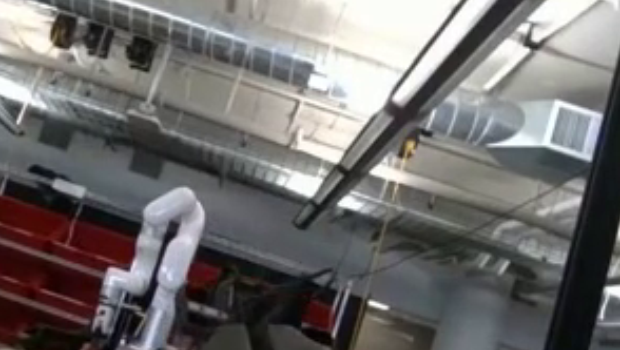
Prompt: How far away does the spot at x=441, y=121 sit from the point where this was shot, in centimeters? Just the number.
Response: 377.9

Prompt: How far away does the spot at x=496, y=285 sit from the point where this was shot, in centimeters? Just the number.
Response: 529.4

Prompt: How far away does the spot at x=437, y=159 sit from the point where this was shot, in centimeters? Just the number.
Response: 496.3

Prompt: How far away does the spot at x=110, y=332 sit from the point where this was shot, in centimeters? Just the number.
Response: 249.7

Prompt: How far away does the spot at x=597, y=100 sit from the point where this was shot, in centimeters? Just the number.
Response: 414.6

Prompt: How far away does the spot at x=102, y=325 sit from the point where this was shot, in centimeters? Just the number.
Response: 248.7

